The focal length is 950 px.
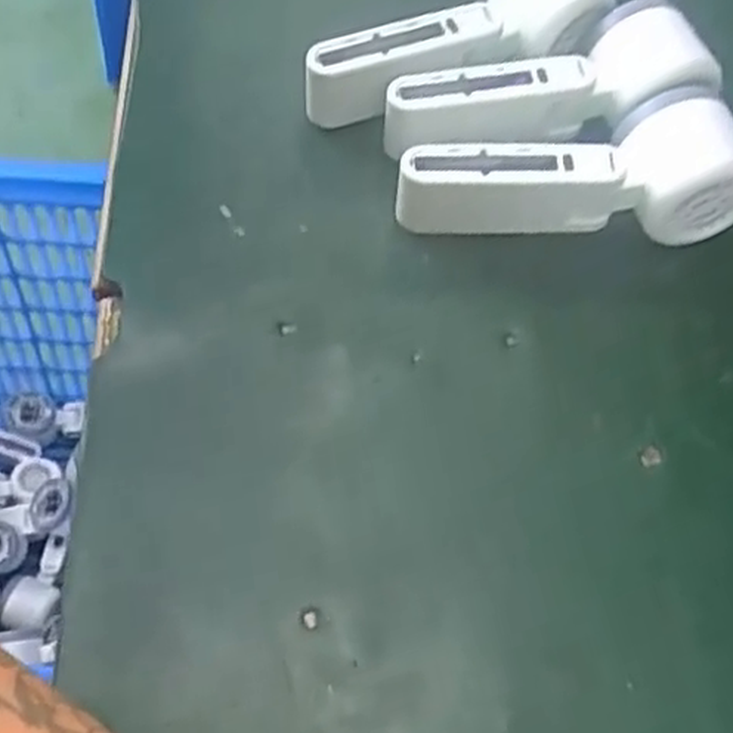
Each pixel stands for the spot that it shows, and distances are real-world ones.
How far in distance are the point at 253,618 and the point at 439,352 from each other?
14.6cm

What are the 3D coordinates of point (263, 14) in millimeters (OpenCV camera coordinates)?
(-56, -191, 522)

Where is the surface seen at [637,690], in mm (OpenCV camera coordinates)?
(103, 123, 361)

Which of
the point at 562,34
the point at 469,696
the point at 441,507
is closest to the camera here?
the point at 469,696

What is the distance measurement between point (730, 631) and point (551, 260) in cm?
18.6

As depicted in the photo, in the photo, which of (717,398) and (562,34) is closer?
(717,398)

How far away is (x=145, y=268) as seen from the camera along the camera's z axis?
1.419 feet

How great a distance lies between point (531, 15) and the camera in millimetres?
499

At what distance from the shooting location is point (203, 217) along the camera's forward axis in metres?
0.450

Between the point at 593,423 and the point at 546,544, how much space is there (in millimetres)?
62

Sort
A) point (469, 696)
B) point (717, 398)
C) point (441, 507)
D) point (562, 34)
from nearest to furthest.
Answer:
point (469, 696) → point (441, 507) → point (717, 398) → point (562, 34)

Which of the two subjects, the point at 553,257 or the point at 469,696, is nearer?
the point at 469,696

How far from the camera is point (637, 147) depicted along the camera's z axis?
45.6 centimetres

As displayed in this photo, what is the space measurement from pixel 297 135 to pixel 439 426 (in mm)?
177

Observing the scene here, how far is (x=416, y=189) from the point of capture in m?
0.447

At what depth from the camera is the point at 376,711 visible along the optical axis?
0.345 m

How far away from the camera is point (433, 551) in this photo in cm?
38.2

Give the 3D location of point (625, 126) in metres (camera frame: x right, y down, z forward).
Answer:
(0.124, -0.115, 0.462)

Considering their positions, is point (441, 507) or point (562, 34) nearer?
point (441, 507)

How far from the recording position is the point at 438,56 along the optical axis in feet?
1.576

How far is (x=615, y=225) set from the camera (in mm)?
470

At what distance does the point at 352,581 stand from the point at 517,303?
158 millimetres

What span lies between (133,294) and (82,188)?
0.491 metres
